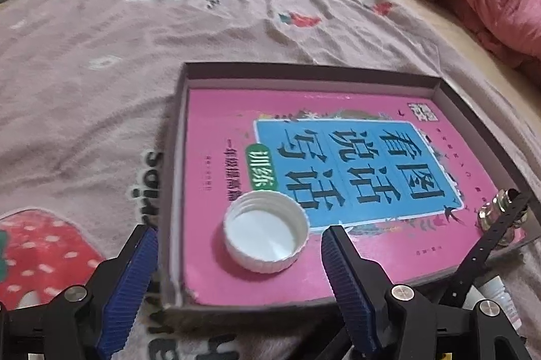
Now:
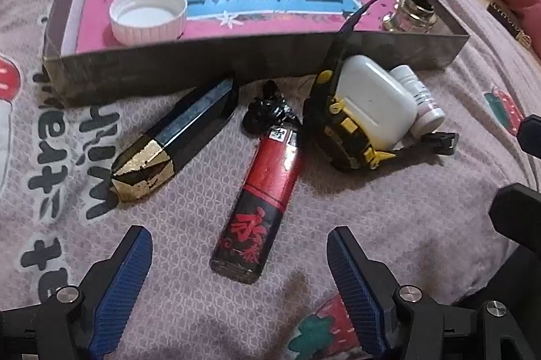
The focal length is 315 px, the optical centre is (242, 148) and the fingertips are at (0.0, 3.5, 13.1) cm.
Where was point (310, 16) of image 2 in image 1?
[418, 222]
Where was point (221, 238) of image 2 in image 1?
out of view
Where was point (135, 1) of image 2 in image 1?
[249, 205]
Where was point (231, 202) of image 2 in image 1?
out of view
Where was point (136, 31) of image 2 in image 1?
[258, 262]
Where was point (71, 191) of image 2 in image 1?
out of view
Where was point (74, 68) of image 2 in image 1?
[198, 316]
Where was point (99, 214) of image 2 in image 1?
out of view
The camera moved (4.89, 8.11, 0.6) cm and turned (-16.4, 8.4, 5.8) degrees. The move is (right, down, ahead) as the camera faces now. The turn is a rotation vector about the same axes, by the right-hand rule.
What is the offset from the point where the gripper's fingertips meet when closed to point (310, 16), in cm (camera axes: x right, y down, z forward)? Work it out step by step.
In image 1: (418, 222)
Lens distortion: too large to triangulate
Depth by eye: about 21.9 cm
Right of the camera: about 5.1 cm
Down from the camera: about -10.0 cm
Offset = (right, down, depth) - fingertips = (5.1, -10.0, 21.9) - (0.0, 3.5, 13.1) = (5.1, -13.5, 8.8) cm
Between the fingers? no
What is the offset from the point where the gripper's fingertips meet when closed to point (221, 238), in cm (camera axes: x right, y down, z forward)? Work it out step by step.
In image 1: out of view, so can't triangulate
Depth by eye: about 13.3 cm
Right of the camera = (x - centre x) * depth / focal length = (221 - 242) * 13.3 / 315 = -0.9 cm
Down from the camera = (y - centre y) * depth / focal length = (238 - 148) * 13.3 / 315 = 3.8 cm
Offset = (right, down, depth) - fingertips = (-0.9, 3.8, 13.3) - (0.0, 3.5, 13.1) = (-0.9, 0.3, 0.2) cm
Between the fingers? yes
